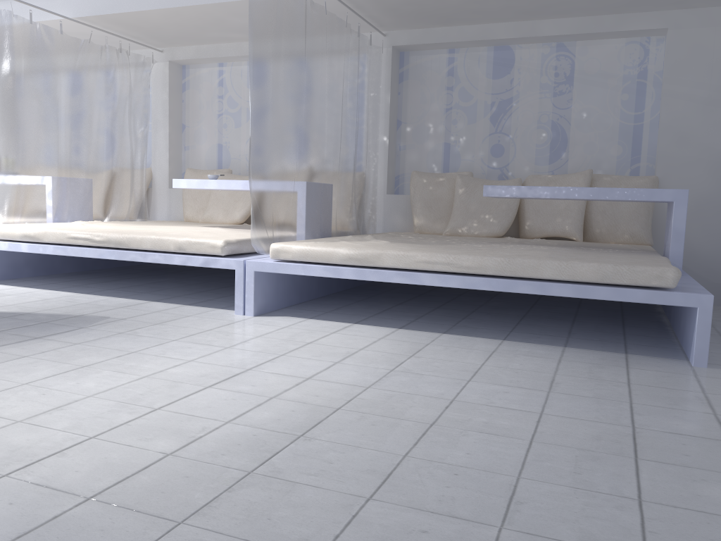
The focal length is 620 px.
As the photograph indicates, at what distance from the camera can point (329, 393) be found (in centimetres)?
204

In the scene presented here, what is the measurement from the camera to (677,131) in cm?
431

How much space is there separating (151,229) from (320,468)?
300 centimetres

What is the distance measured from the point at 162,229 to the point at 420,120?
2.30 metres

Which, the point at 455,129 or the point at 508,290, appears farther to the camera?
the point at 455,129

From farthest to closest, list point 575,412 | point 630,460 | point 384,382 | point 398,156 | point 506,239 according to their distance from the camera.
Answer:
1. point 398,156
2. point 506,239
3. point 384,382
4. point 575,412
5. point 630,460

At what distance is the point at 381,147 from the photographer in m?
5.11

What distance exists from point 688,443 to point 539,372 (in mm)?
728

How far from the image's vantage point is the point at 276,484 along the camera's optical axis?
1377 millimetres

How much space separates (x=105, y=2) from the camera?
4.79 meters

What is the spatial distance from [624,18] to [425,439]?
387cm

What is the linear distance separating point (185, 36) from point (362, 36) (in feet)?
5.76

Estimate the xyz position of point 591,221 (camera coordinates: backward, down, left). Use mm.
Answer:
(-4421, -346, -1638)

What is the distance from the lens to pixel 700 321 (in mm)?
2545

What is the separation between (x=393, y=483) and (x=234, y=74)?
5119 millimetres

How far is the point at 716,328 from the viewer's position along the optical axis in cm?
345

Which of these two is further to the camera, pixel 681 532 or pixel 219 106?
pixel 219 106

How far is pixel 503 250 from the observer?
321cm

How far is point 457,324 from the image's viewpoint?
3315 mm

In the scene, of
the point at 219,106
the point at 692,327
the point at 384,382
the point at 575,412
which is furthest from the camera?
the point at 219,106

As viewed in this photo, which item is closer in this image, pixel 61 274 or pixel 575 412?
pixel 575 412

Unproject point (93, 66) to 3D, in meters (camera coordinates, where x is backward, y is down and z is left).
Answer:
(-5.10, -1.66, 2.17)

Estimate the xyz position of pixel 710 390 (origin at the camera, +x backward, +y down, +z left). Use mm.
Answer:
(-2225, 428, -1246)
